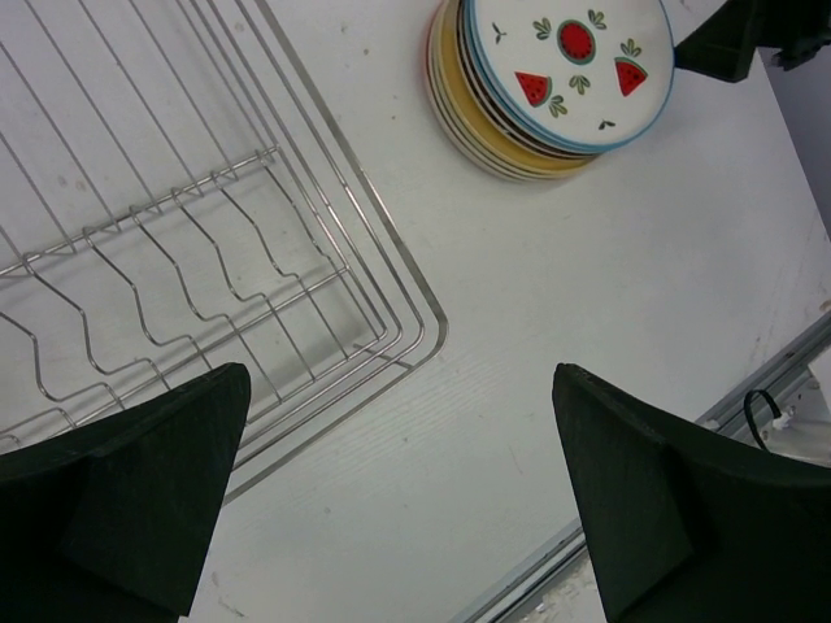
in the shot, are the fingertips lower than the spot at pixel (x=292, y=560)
No.
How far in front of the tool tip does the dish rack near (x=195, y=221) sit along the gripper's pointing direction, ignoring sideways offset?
I'd say 21.3 cm.
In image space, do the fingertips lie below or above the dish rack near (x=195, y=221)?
The fingertips appear below the dish rack near (x=195, y=221) in the photo.
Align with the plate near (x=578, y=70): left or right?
That's right.
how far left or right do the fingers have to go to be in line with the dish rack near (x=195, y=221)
Roughly 16.1 cm left for the dish rack near (x=195, y=221).
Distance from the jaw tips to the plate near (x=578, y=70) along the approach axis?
It's 36.7 cm.
